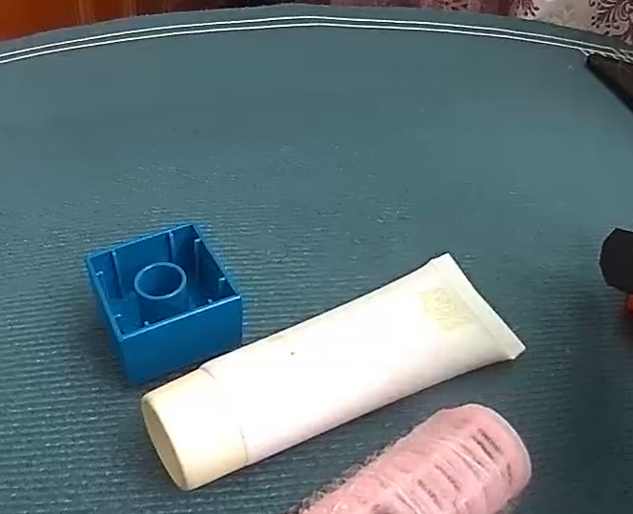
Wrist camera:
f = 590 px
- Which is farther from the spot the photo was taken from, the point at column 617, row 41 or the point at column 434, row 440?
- The point at column 617, row 41.
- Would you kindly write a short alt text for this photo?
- A few small household items, including a squeeze tube and a toy block, lie on a ridged teal surface.
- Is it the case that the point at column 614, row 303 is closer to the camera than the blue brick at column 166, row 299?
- No.
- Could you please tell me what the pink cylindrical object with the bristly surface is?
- It looks like a pink hair roller.
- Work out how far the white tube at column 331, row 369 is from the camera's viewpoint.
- 12.8 cm.
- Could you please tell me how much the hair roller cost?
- Sorry, the photo can't show its price.
